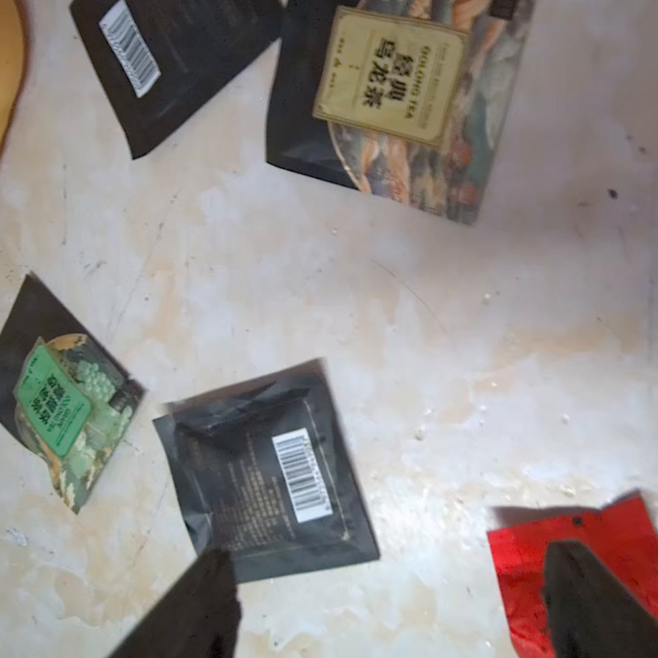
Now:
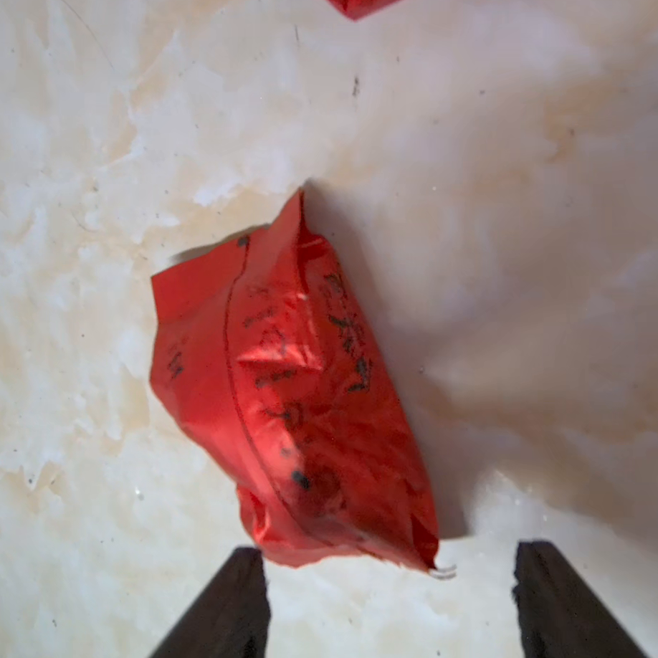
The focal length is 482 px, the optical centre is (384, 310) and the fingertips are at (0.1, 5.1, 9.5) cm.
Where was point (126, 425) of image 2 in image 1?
[406, 620]
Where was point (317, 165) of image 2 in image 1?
[650, 480]
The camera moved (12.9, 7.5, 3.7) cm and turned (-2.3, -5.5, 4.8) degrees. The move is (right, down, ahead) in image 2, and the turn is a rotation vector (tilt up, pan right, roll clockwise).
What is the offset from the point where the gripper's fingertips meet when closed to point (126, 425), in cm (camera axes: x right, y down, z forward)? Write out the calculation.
In image 1: (406, 620)
Lens distortion: small
Corrected for the turn = (406, 620) rotated by (2.3, 5.5, -4.8) degrees = (476, 592)
Shift in x = 476 − 126 = 350 px
Pixels from centre = 476 − 384 = 92 px
Depth = (focal length × move right − pixels from centre × move ahead) ÷ shift = (482 × 12.9 − 92 × 3.7) ÷ 350 = (6217.8 − 340.4) ÷ 350 = 5877.4 ÷ 350 = 16.8 cm
Right of the camera ≈ -9.0 cm
Down from the camera ≈ 3.7 cm
Offset = (right, down, depth) − fingertips = (-9.0, 3.7, 16.8) − (0.1, 5.1, 9.5) = (-9.1, -1.4, 7.3) cm
Between the fingers? no
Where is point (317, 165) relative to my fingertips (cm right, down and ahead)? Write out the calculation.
In image 1: (650, 480)
Lens distortion: small
Corrected for the turn = (650, 480) rotated by (2.3, 5.5, -4.8) degrees = (723, 442)
Shift in x = 723 − 317 = 406 px
Pixels from centre = 723 − 384 = 339 px
Depth = (focal length × move right − pixels from centre × move ahead) ÷ shift = (482 × 12.9 − 339 × 3.7) ÷ 406 = (6217.8 − 1254.3) ÷ 406 = 4963.5 ÷ 406 = 12.2 cm
Right of the camera ≈ -1.7 cm
Down from the camera ≈ -3.4 cm
Offset = (right, down, depth) − fingertips = (-1.7, -3.4, 12.2) − (0.1, 5.1, 9.5) = (-1.8, -8.5, 2.7) cm
Between the fingers? no
